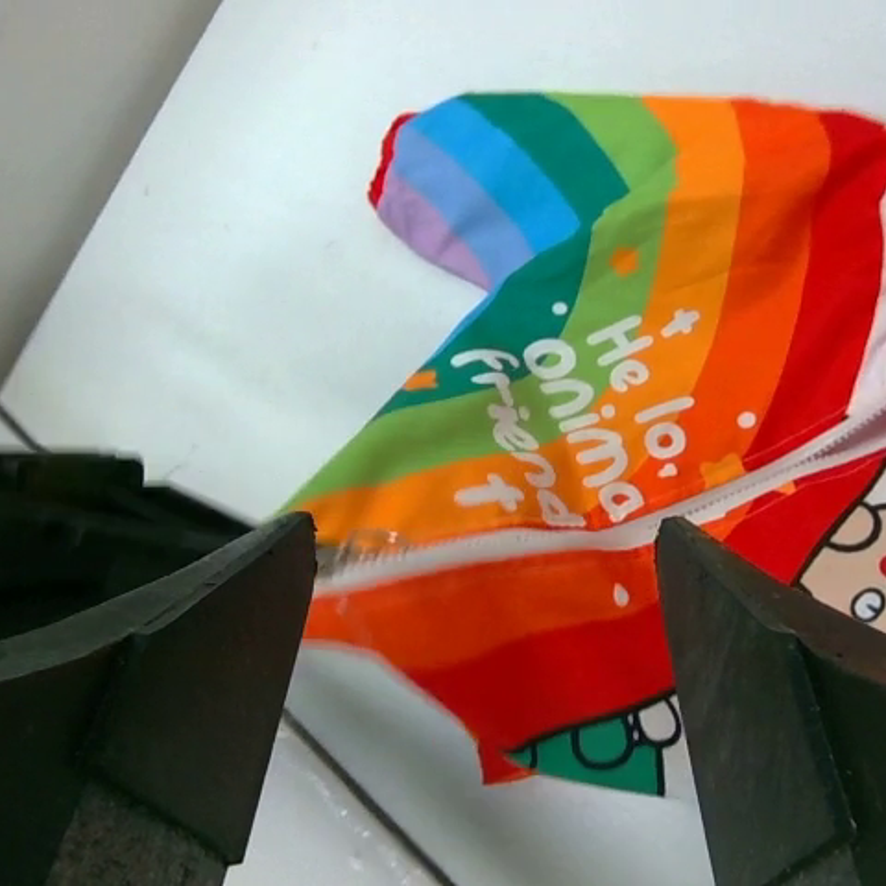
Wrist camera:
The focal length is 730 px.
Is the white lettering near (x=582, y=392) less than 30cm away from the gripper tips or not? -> yep
